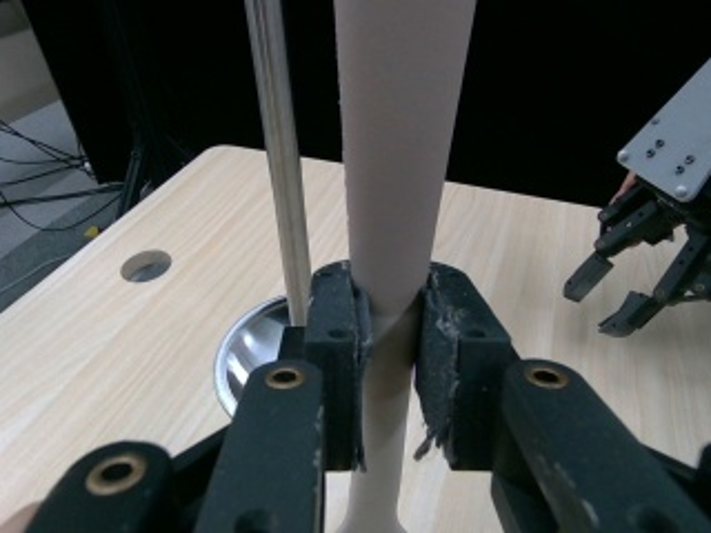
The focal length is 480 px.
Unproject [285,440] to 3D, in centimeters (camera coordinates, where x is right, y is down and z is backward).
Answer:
(-0.9, 2.1, -5.8)

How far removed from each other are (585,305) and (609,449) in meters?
0.406

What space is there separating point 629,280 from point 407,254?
0.436 meters

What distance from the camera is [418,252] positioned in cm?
8.6

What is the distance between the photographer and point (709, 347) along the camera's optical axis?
0.388 m

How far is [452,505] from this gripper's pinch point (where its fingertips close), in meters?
0.237

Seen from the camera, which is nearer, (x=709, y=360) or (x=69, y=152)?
(x=709, y=360)

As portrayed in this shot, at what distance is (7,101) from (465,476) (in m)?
1.666

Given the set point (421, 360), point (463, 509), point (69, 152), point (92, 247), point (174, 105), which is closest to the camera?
point (421, 360)

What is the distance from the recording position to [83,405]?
0.354m

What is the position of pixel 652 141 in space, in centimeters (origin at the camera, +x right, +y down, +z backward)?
(18.2, -7.7, -29.7)

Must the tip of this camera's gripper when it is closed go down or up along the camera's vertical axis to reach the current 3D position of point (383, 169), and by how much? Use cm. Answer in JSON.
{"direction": "up", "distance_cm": 2.2}

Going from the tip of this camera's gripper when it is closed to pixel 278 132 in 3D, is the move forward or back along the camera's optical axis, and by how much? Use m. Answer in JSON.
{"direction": "forward", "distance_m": 0.125}

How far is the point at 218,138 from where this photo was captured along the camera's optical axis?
1403 millimetres

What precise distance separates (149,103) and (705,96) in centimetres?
132.4

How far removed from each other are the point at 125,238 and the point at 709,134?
0.504 meters

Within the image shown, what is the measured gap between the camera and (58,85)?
1267mm

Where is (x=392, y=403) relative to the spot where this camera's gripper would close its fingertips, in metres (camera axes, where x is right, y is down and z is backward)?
(0.001, 0.025, -0.001)

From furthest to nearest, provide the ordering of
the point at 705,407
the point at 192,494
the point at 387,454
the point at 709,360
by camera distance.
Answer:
the point at 709,360 → the point at 705,407 → the point at 387,454 → the point at 192,494

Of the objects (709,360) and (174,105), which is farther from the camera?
(174,105)

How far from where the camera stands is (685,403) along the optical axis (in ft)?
1.150

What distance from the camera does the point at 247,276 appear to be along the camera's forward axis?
45.9cm

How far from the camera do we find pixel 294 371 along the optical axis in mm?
72

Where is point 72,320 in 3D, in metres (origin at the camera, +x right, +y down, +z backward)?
(-0.250, 0.048, -0.419)

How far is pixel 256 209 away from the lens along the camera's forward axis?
541 millimetres

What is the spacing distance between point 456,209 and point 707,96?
27.4 cm

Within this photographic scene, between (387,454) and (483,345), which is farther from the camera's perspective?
(387,454)
